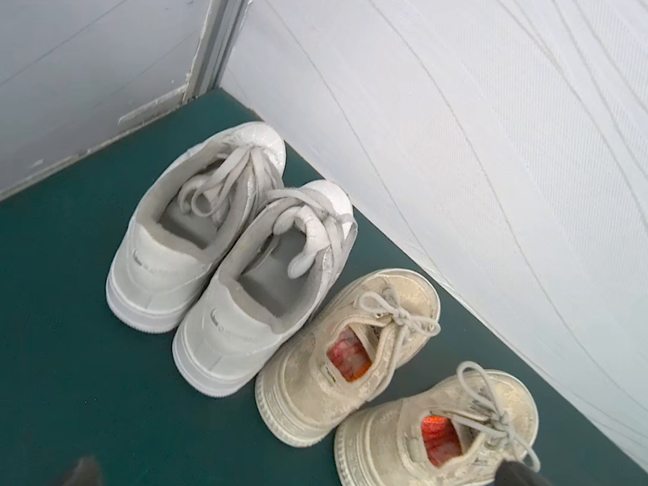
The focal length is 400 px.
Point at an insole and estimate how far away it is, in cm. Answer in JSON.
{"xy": [263, 278], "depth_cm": 31.9}
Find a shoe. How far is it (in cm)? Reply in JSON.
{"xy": [468, 411], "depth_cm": 34.2}
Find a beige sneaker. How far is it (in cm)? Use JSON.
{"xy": [336, 364], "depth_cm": 32.3}
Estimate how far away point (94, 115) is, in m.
0.441
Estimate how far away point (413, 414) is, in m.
0.327
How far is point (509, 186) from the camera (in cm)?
44.2
